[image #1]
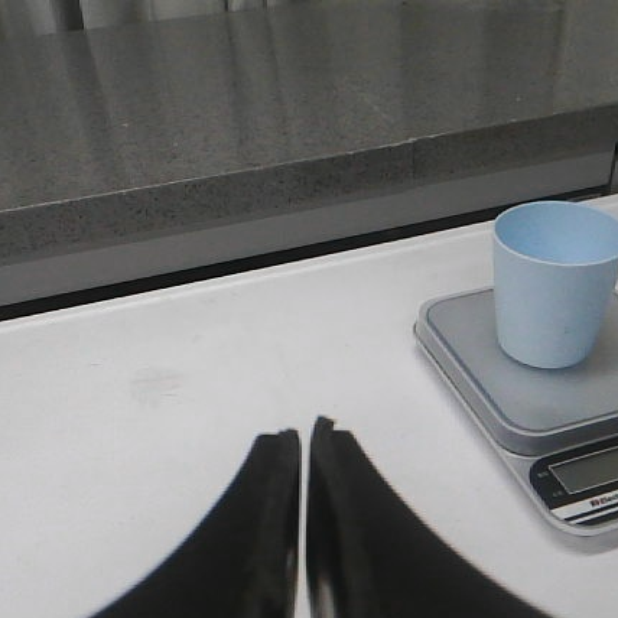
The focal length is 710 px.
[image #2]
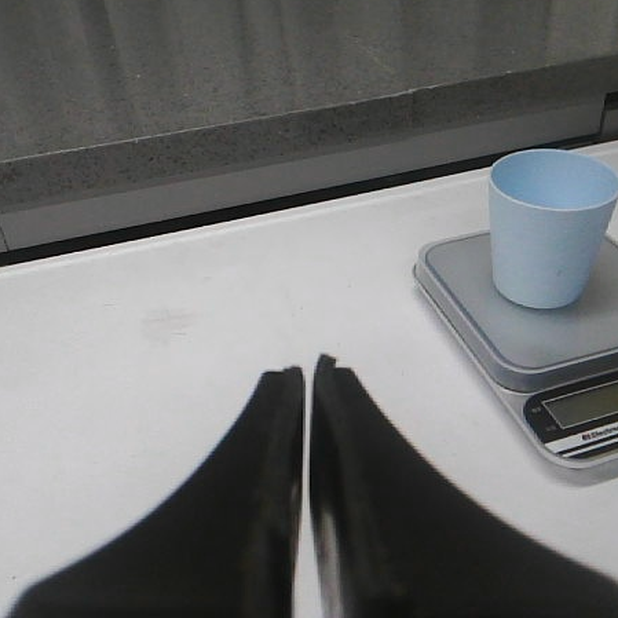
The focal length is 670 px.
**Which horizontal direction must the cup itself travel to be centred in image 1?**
Left

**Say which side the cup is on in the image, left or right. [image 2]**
Right

